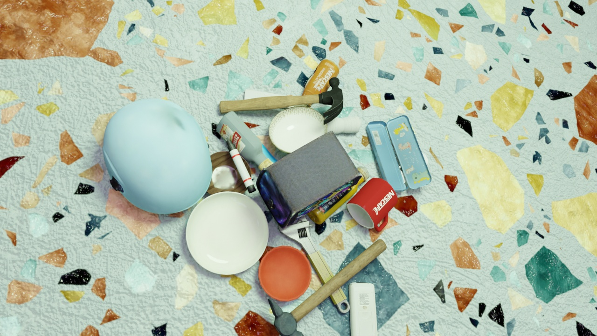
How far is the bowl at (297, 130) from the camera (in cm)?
106.3
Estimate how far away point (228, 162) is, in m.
0.99
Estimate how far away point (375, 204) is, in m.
1.02
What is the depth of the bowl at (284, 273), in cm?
97.1
